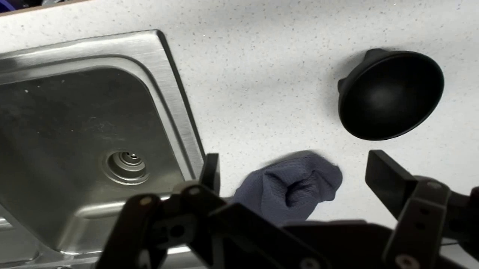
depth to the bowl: 36.3 cm
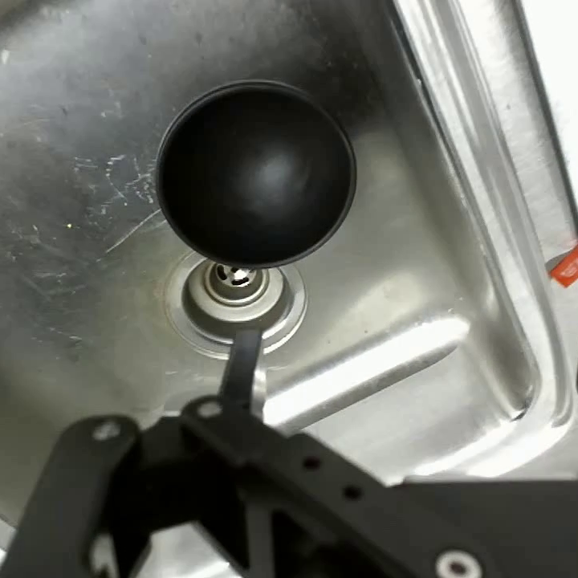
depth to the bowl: 37.9 cm
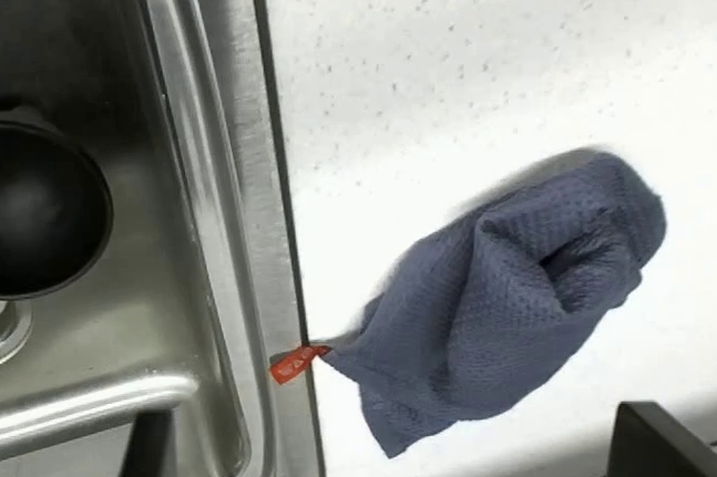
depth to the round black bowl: 48.5 cm
